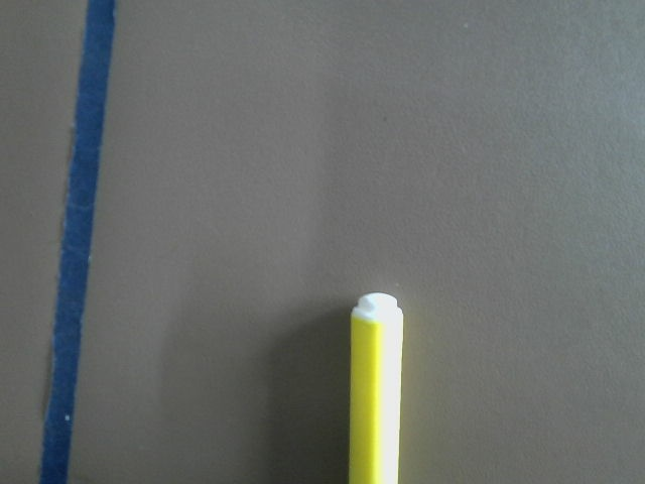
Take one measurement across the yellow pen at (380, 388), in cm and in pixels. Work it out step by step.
True size ~ 1.6 cm
Endpoints: (350, 388), (400, 389)
Size in pixels = sqrt((400 - 350)**2 + (389 - 388)**2) = 50 px
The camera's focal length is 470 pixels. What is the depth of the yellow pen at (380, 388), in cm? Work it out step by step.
Distance from the camera = focal length * true size / size in pixels = 470 * 1.6 / 50 = 15.0 cm
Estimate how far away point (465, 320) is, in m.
0.153
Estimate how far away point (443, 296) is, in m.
0.153
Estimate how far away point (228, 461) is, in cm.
16.0
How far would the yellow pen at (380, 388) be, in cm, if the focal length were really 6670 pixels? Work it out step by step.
Distance from the camera = focal length * true size / size in pixels = 6670 * 1.6 / 50 = 213.4 cm
